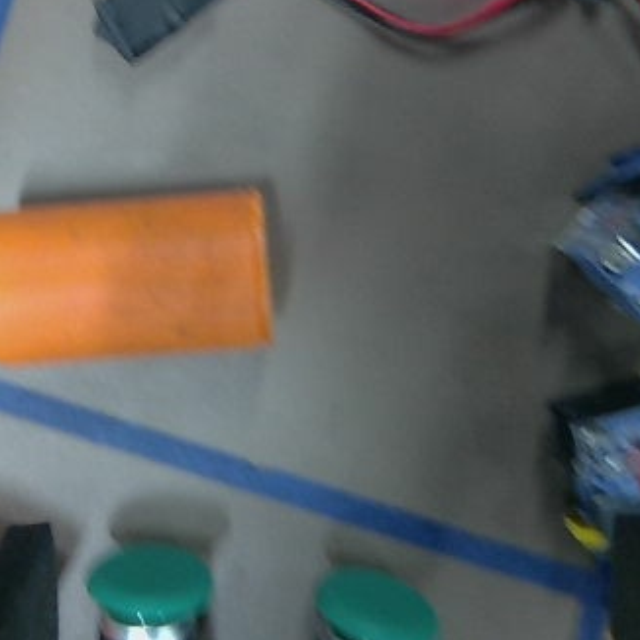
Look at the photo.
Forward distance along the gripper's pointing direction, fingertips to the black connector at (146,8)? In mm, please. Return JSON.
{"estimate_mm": 126}
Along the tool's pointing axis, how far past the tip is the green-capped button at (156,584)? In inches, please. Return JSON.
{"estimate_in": 4.1}
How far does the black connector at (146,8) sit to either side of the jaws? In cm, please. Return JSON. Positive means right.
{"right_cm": -4.6}
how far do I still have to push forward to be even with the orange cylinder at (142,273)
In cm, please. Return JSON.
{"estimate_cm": 9.2}
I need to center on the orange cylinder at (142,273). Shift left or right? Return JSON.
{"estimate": "left"}
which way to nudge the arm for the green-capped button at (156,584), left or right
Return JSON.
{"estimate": "left"}
